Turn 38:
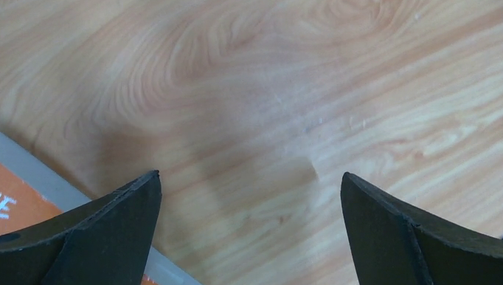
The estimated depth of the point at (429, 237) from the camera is 77 millimeters.
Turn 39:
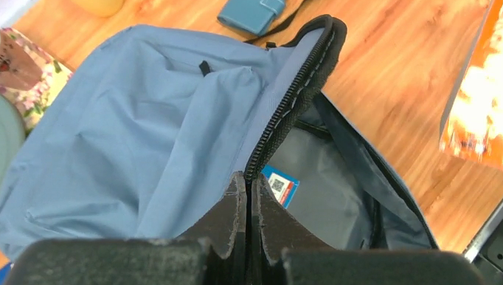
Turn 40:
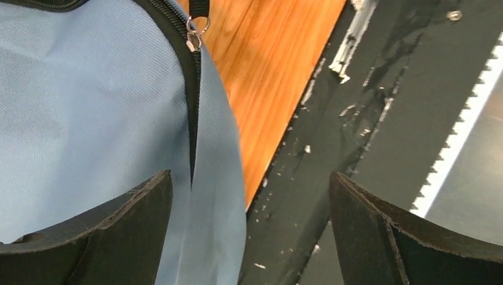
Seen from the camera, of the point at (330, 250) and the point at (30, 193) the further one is the point at (330, 250).
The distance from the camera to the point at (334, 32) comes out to 247 millimeters.
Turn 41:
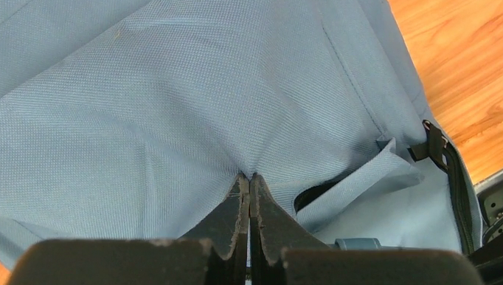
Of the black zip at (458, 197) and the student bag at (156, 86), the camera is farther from the black zip.
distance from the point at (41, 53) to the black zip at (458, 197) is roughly 298 millimeters
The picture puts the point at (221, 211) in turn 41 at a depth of 97 millimeters.
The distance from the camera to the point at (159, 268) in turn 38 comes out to 145 millimeters.
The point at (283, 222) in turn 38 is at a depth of 169 millimeters.
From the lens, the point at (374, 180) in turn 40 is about 253 millimeters away.
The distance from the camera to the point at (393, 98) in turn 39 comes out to 422 millimeters.
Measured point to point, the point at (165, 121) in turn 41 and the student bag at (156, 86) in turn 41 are 17 millimeters apart.
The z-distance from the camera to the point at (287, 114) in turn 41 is 157 millimeters.
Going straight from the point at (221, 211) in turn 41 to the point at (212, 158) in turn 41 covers 60 millimeters.
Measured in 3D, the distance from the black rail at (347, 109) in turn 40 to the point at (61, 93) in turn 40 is 199 millimeters.
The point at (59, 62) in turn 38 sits 144 millimeters from the camera.
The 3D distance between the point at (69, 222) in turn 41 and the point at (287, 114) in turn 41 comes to 122 millimeters.
